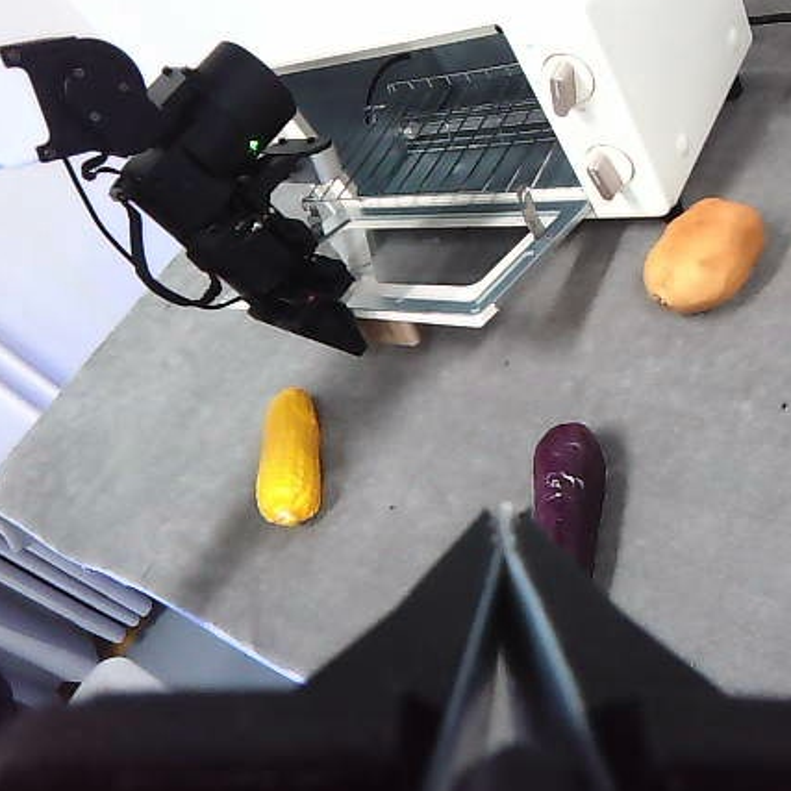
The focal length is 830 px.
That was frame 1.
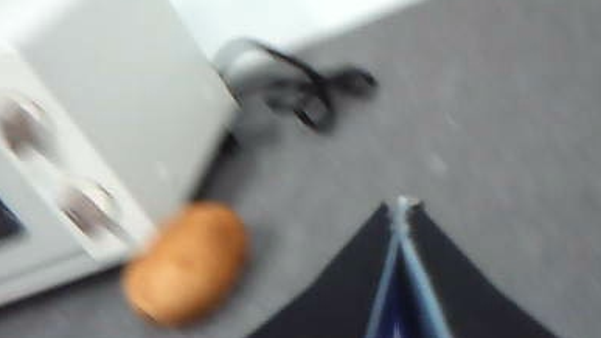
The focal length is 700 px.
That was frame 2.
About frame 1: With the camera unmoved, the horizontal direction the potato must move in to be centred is left.
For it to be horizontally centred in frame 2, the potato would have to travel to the right.
